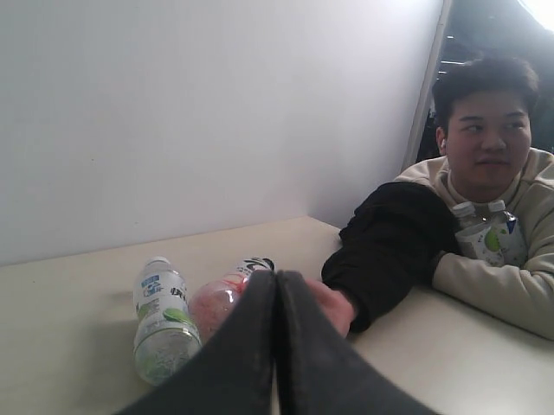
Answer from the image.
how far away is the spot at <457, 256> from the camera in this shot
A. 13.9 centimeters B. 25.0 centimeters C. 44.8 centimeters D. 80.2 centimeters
D
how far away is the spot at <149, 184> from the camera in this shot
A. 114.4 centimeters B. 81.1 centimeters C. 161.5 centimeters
B
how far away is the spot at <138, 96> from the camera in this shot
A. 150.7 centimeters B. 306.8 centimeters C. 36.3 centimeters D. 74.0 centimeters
D
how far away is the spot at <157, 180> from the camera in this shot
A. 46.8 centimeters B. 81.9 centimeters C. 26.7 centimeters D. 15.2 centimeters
B
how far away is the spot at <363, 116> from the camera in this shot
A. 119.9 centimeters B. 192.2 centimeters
A
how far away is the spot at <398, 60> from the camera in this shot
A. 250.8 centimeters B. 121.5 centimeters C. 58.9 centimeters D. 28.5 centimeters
B
